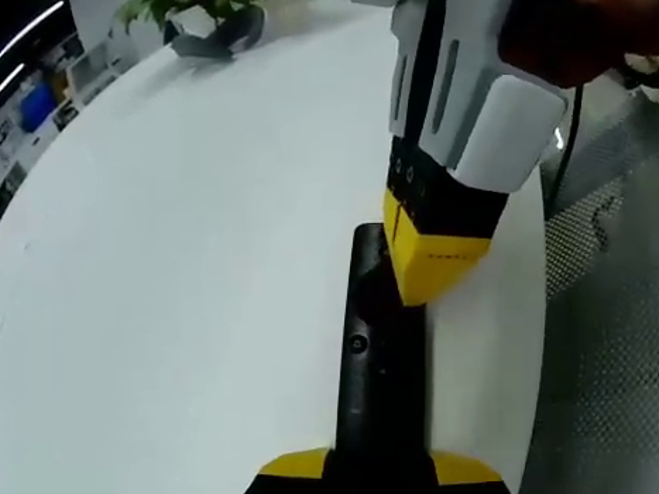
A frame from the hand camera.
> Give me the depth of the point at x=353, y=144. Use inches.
8.8in.
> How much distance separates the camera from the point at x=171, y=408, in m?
0.132m.
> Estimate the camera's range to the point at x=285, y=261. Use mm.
171mm.
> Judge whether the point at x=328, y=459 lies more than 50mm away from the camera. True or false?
True.
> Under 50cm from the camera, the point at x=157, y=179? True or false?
True.
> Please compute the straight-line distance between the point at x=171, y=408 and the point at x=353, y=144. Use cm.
21.6cm.
